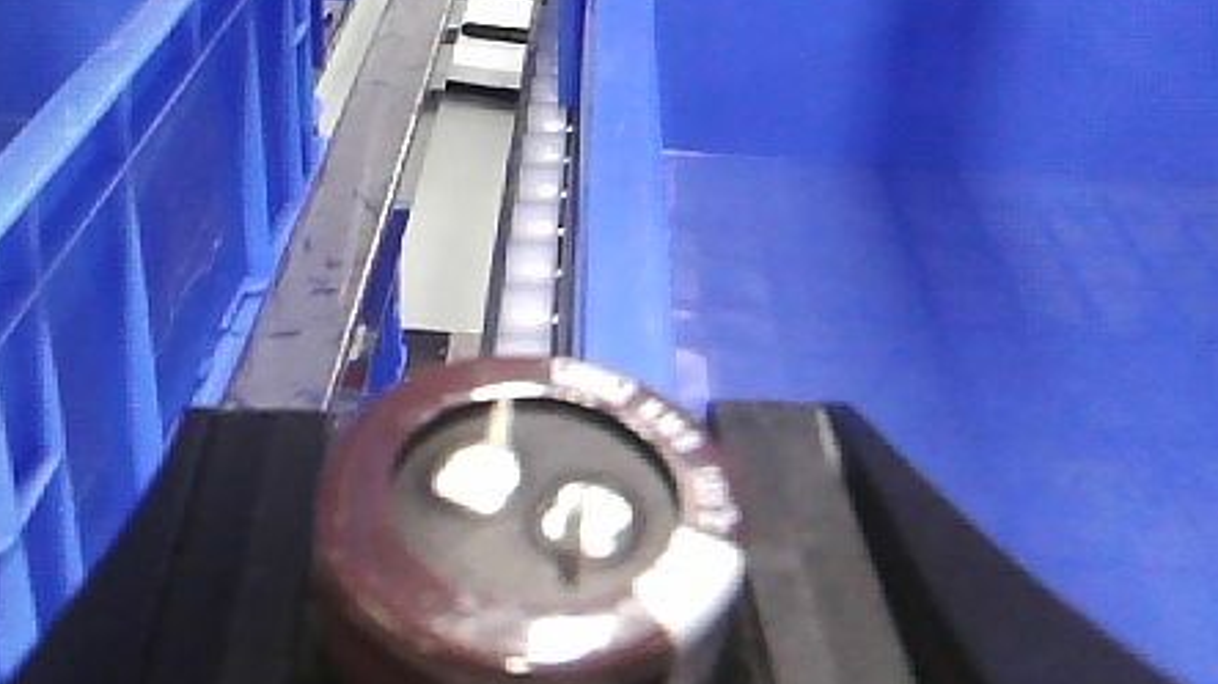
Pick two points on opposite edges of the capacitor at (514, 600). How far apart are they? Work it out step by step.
Actual span: about 2.6 cm
Edge pixels: (320, 600), (732, 600)
Span in pixels = 732 - 320 = 412 px
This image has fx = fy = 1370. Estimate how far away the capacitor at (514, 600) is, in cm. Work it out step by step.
Distance from the camera = focal length * actual span / span in pixels = 1370 * 2.6 / 412 = 8.6 cm
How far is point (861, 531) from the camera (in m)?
0.097
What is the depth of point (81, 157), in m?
0.339
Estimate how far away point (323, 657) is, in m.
0.087
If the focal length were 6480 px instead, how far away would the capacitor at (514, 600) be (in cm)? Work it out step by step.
Distance from the camera = focal length * actual span / span in pixels = 6480 * 2.6 / 412 = 40.9 cm
